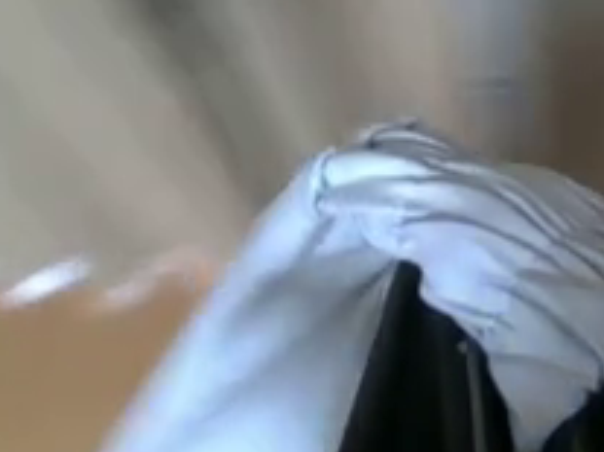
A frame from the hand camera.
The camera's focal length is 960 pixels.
From the viewpoint of this photo, pixel x=465, y=21 is 83.6 centimeters away.
Pixel x=147, y=272 has a depth from the camera of 147.9 centimeters.
The actual distance between pixel x=293, y=138 and pixel x=147, y=272 is close to 50.9 centimeters.
The z-distance from the camera to pixel x=229, y=118 is 108.5 centimeters.
Pixel x=293, y=138 appears at a camera distance of 105.2 centimeters.
Pixel x=360, y=74 has a depth from the camera of 101.7 centimeters.
Of pixel x=159, y=51 and pixel x=56, y=287, the camera is farther from pixel x=56, y=287.
